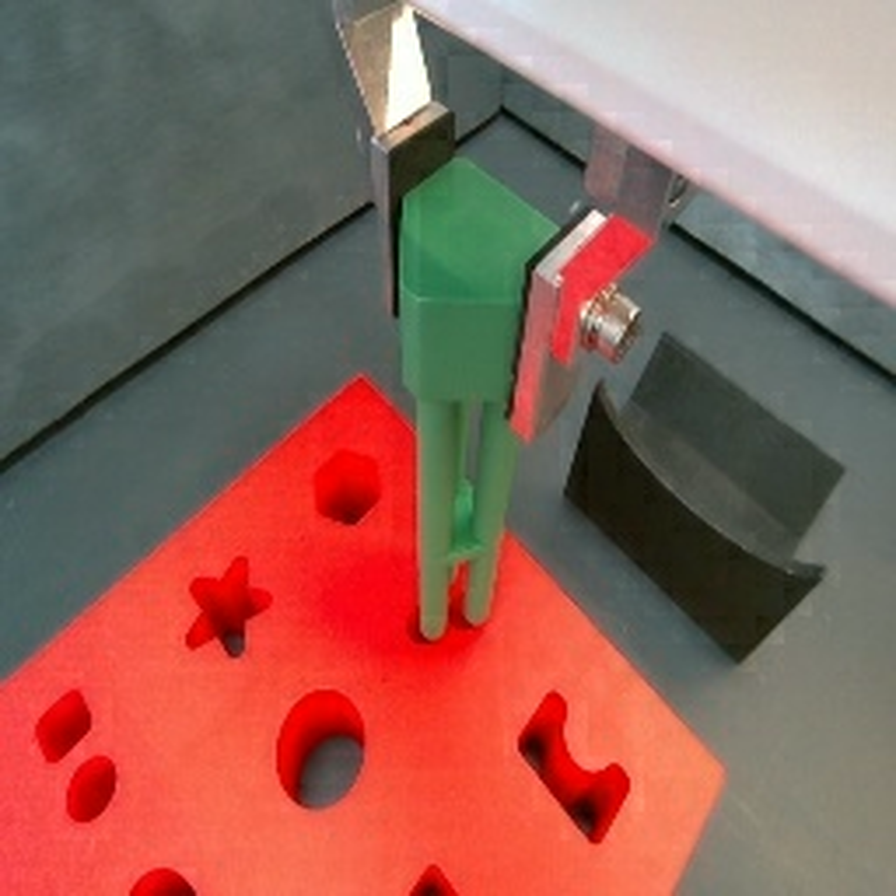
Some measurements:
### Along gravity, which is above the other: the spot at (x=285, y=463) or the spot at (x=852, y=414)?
spot at (x=285, y=463)

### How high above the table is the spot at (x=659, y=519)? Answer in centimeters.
3.8

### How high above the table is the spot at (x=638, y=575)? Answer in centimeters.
0.0

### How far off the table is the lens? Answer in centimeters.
27.9

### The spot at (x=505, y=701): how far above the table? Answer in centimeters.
5.0

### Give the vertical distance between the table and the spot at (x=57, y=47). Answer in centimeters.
11.7

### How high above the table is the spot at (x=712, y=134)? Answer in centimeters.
24.6

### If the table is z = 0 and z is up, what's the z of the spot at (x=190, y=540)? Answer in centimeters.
4.9

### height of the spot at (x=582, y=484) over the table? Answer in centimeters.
1.7

